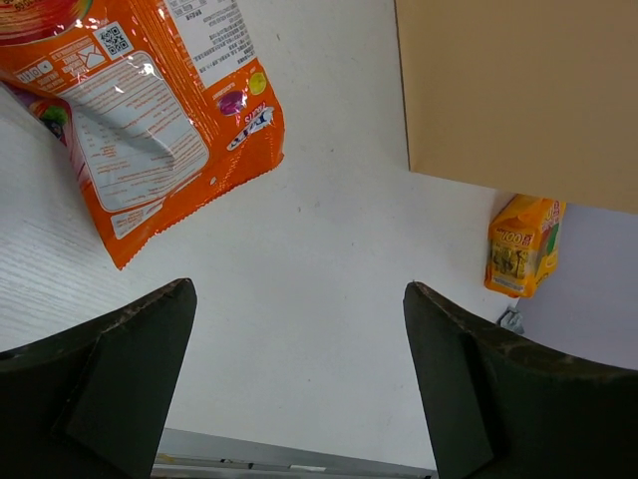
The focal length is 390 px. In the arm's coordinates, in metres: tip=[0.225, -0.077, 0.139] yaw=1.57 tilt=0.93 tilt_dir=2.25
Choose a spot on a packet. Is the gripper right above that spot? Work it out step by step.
Packet: at (154, 89)
Spot straight below the gripper: (166, 226)
Offset right in the picture ≈ -0.007 m
Offset up in the picture ≈ 0.071 m
Picture right, in the arm's axes = (cos(yaw), sin(yaw)) = (cos(1.57), sin(1.57)) = (0.001, 1.000)
Picture up, in the arm's axes = (-sin(yaw), cos(yaw)) = (-1.000, 0.001)
Move = offset right × picture right + offset up × picture up = -0.007 × (0.001, 1.000) + 0.071 × (-1.000, 0.001) = (-0.071, -0.007) m
Goal = tip + move = (0.225, -0.077) + (-0.071, -0.007) = (0.154, -0.084) m
Distance to move = √((-0.071)² + (-0.007)²) = 0.071 m
Lined up (within 0.02 m)? 0.071 ≥ 0.02, so no
